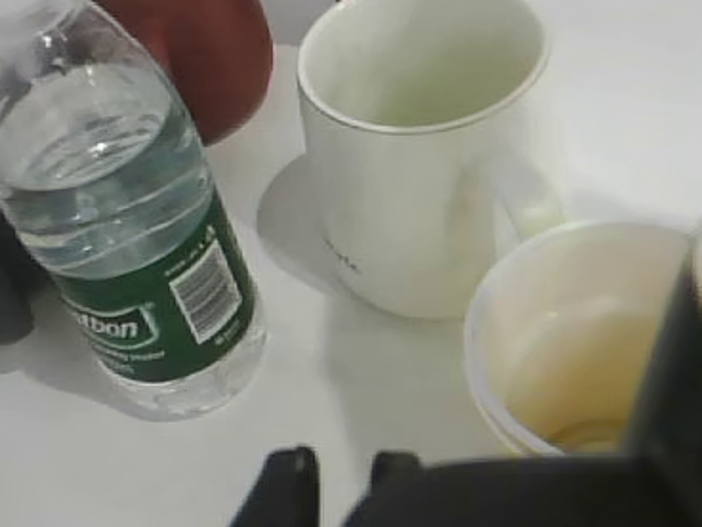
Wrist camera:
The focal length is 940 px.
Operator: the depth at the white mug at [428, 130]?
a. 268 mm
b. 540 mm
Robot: a. 268 mm
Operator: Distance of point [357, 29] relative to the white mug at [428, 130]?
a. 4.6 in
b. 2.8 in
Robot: b. 2.8 in
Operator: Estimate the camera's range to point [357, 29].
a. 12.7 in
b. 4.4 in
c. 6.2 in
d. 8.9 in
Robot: a. 12.7 in
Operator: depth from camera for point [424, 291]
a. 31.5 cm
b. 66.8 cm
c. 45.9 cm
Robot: a. 31.5 cm
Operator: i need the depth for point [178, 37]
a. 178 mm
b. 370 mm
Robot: b. 370 mm
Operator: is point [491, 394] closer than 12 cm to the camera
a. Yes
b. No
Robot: b. No
